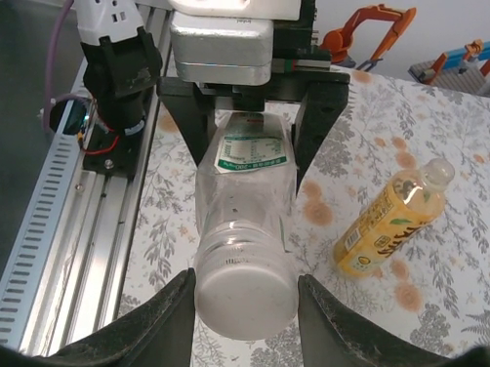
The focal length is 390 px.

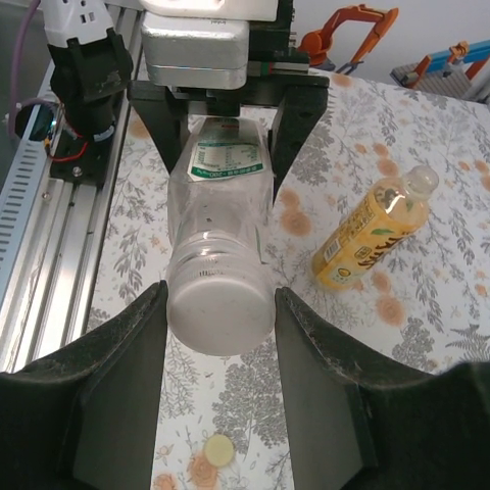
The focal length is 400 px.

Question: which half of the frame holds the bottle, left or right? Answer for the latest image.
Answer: right

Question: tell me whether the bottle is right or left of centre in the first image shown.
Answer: right

